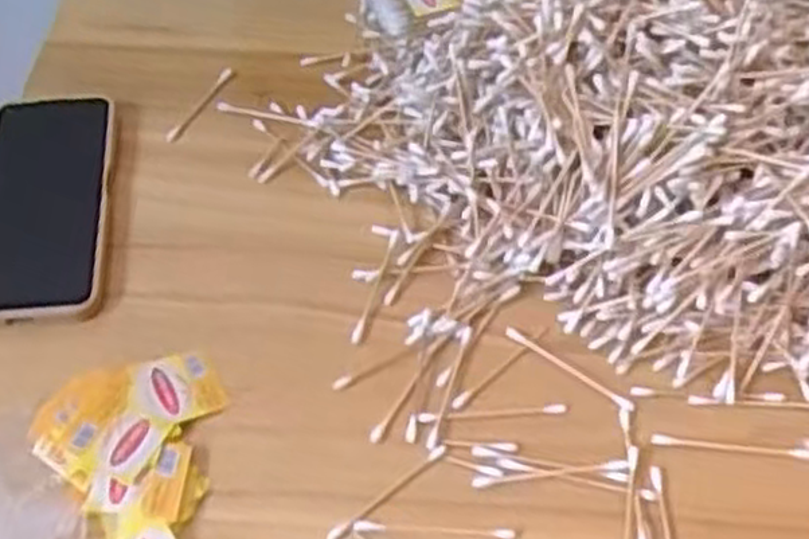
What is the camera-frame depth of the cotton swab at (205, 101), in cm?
61.1
